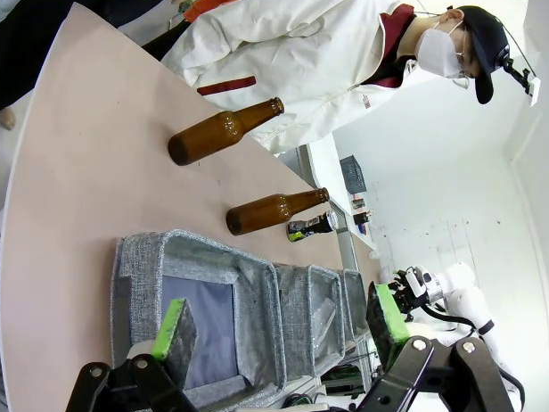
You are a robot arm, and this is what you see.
depth of the spot at pixel (479, 71) ... 606mm.
the spot at pixel (479, 34) distance from lens ... 557mm.
depth reading for the black can at (308, 228) ... 813mm.
nearer item, the spot at pixel (258, 206) vs the spot at pixel (478, 273) ... The spot at pixel (258, 206).
the spot at pixel (227, 318) depth (from camera) ... 502mm.
the spot at pixel (479, 12) camera distance ... 549mm.
distance camera to the spot at pixel (287, 24) ... 623mm.
